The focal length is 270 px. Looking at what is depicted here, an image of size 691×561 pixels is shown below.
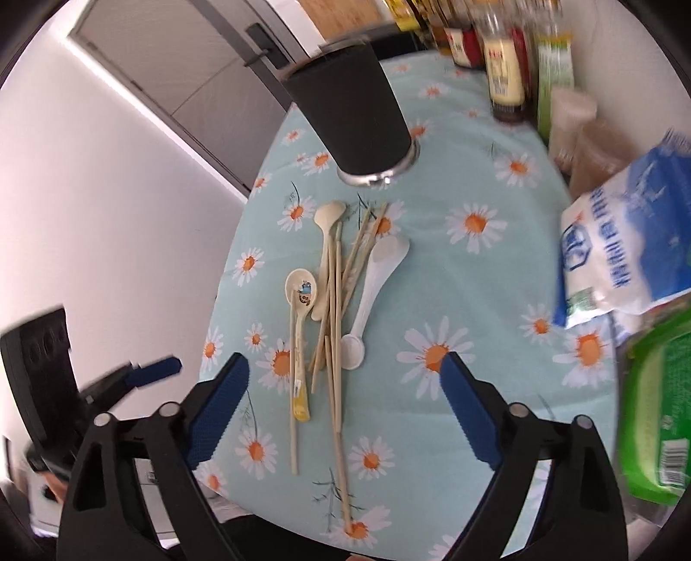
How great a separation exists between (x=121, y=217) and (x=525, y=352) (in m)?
1.560

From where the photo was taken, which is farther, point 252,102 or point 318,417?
point 252,102

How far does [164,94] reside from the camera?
90.5 cm

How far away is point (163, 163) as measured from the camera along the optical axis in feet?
3.811

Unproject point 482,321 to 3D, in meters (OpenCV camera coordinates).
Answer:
(0.114, 0.029, 0.195)

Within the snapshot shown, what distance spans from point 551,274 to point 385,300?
0.157 m

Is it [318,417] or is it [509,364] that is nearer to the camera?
[509,364]

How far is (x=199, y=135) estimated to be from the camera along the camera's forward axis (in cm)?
122.1

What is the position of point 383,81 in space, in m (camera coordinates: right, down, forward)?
(0.043, -0.217, 0.216)

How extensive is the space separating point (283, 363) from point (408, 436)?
14.6 centimetres

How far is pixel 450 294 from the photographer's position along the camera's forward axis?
0.711 feet

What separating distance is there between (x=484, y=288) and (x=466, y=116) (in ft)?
0.883

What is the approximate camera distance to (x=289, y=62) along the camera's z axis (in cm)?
85.6

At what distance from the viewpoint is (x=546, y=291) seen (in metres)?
0.176

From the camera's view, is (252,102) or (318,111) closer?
(318,111)

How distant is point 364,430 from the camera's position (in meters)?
0.201

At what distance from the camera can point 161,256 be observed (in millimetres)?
1203

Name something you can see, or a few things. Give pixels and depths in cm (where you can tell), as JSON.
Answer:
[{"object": "white spoon", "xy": [380, 268], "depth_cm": 23.9}, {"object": "blue-white salt bag", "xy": [626, 242]}, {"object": "green bag", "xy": [661, 401]}, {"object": "black cylindrical holder", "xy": [354, 117], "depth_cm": 23.3}, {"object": "cream spoon", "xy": [326, 218], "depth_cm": 30.6}]
